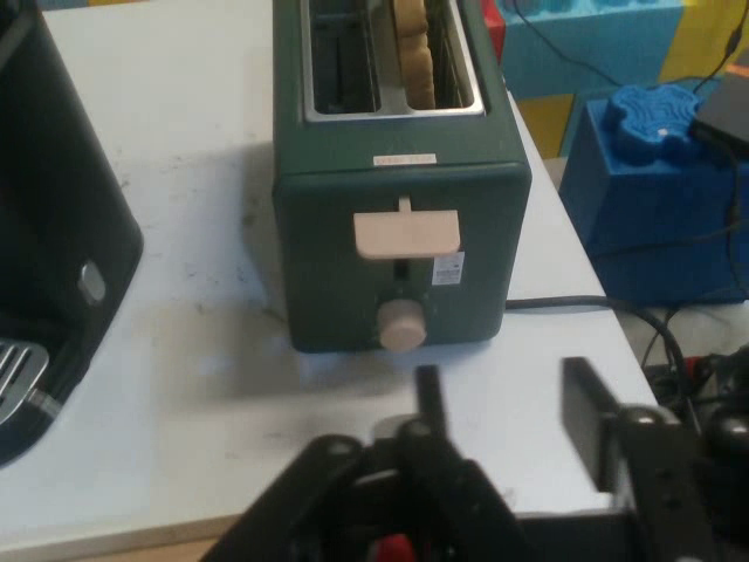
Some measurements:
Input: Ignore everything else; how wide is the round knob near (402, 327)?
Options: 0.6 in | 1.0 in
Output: 1.0 in
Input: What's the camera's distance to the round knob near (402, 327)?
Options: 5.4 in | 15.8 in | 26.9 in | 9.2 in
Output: 15.8 in
